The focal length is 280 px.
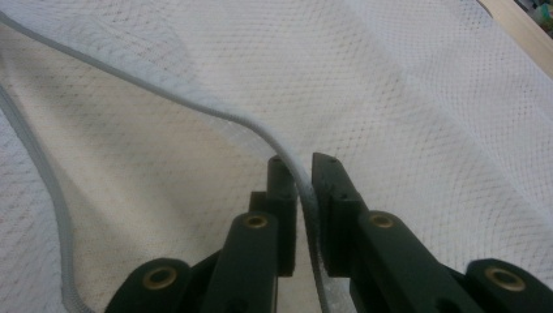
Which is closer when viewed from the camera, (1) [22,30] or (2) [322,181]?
(2) [322,181]

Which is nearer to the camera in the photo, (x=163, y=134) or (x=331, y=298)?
(x=331, y=298)

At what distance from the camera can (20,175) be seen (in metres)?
0.140

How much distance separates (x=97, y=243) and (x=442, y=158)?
233 millimetres

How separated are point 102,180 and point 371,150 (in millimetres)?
170

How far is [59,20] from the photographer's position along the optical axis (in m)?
0.169

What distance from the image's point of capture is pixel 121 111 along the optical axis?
163 millimetres

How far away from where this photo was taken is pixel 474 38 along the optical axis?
0.288 metres

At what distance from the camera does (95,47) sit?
0.537 feet

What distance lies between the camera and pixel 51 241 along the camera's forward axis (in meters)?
0.134

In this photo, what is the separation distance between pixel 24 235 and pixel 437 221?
24.0 centimetres

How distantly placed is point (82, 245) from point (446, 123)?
261 millimetres

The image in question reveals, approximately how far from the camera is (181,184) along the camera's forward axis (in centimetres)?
16.0

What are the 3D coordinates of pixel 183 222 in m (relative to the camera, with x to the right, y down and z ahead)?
(-0.050, 0.036, 0.154)

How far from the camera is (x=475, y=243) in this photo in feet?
0.653

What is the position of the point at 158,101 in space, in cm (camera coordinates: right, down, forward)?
(-7.1, -3.3, 17.1)

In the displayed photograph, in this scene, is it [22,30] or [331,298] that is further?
[22,30]

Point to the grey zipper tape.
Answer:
(196, 108)
